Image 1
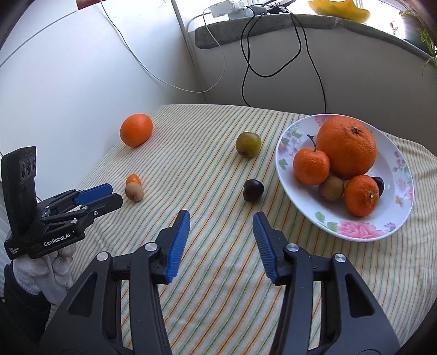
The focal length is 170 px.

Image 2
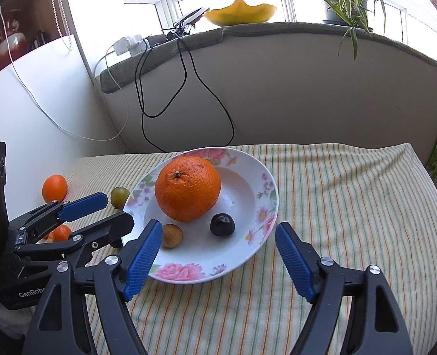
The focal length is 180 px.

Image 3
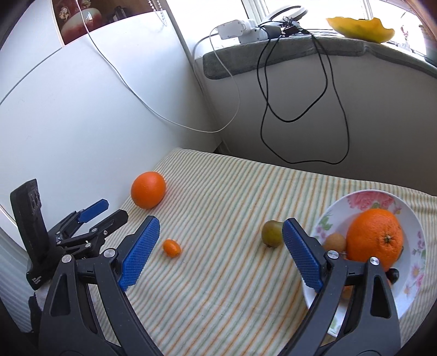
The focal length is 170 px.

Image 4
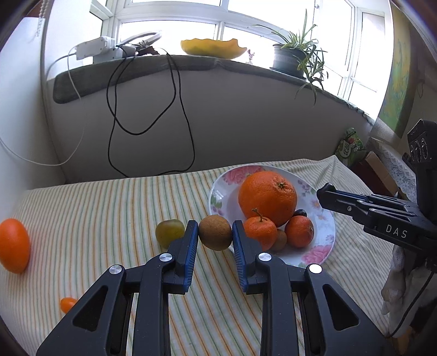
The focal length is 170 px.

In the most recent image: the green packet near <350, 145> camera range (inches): 24.7
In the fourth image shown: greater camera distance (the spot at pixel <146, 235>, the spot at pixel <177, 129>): spot at pixel <177, 129>
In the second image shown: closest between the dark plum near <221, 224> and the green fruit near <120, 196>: dark plum
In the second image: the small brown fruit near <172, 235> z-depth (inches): 6.9
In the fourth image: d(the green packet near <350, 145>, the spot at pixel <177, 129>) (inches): 31.7
